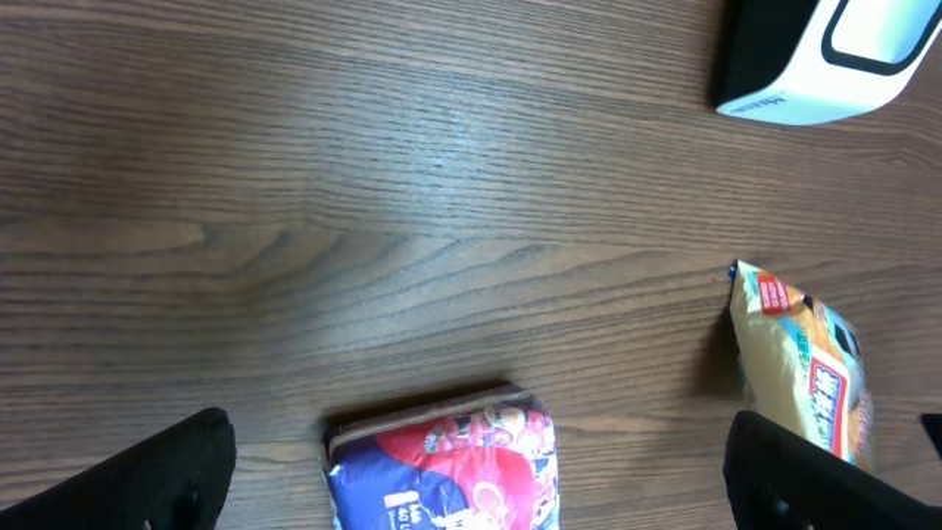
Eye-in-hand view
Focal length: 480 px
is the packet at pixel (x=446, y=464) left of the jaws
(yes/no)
yes
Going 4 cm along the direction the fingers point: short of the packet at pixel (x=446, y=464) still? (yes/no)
yes
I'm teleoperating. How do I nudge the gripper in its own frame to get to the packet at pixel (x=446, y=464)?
left 1.2 cm, down 12.4 cm, forward 10.2 cm
